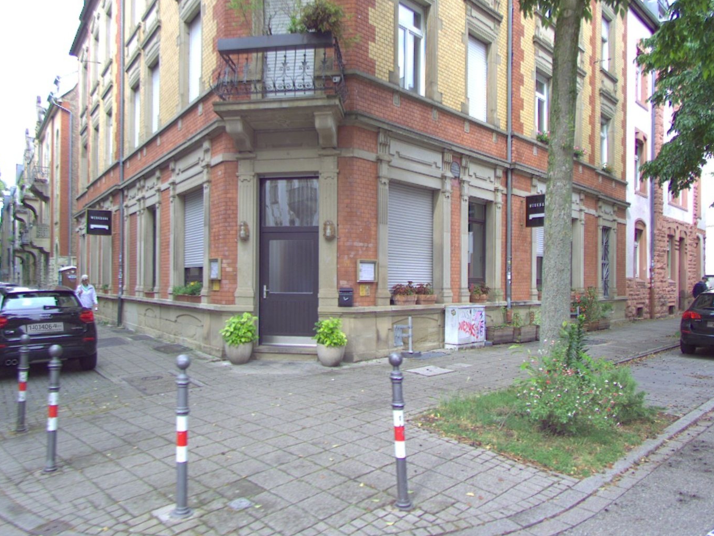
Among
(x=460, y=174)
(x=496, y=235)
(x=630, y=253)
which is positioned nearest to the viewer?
(x=460, y=174)

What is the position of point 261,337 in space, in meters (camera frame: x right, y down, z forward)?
(-1.85, 1.28, 9.86)

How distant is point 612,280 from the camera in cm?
1945

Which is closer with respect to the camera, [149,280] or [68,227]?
[149,280]

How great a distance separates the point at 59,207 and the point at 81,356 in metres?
23.0

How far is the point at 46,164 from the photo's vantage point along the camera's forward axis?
3255 centimetres

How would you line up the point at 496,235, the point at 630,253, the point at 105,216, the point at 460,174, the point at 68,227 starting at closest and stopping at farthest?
the point at 460,174 → the point at 496,235 → the point at 105,216 → the point at 630,253 → the point at 68,227

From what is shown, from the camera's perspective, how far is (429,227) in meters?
11.5

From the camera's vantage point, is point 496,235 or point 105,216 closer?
point 496,235

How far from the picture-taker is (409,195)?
1100 cm

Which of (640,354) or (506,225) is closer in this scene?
(640,354)

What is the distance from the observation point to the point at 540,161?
48.2 ft

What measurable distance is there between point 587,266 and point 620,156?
5.15 meters

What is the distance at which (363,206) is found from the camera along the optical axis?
9.57 m

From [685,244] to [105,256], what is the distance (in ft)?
85.5

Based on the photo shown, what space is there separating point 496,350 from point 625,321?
10.8 meters

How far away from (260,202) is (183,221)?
10.1ft

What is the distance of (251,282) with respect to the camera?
9.56 meters

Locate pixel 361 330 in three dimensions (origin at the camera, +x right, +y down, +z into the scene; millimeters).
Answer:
(67, 1092, 9529)

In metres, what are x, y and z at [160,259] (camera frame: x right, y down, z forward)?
(-4.99, -0.22, 12.71)

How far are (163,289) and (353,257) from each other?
5.71m

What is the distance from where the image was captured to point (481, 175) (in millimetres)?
12695

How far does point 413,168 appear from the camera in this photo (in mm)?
10743
